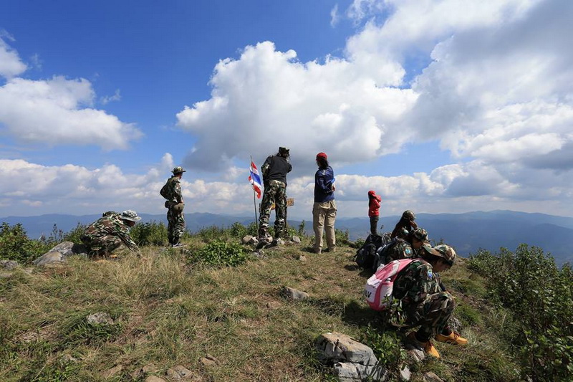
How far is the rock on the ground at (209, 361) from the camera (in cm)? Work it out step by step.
Opposite edges: (199, 360), (217, 360)
Real span ≈ 21.3 cm
Span in the image = 217 - 199 = 18 px
Focal length ≈ 270 px
Depth = focal length × real span / span in the image = 270 × 21.3 / 18 = 319.5 cm
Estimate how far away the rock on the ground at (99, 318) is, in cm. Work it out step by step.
Opposite edges: (86, 321), (113, 320)
Real span ≈ 37.8 cm
Span in the image = √((113 - 86)² + (321 - 320)²) = 27 px
Depth = focal length × real span / span in the image = 270 × 37.8 / 27 = 378.0 cm
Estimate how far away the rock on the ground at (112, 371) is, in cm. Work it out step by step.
Opposite edges: (103, 377), (122, 366)
Real span ≈ 24.3 cm
Span in the image = √((122 - 103)² + (377 - 366)²) = 22 px
Depth = focal length × real span / span in the image = 270 × 24.3 / 22 = 298.2 cm
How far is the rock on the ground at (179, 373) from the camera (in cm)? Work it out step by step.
Opposite edges: (166, 373), (193, 373)
Real span ≈ 30.0 cm
Span in the image = 193 - 166 = 27 px
Depth = focal length × real span / span in the image = 270 × 30.0 / 27 = 300.0 cm
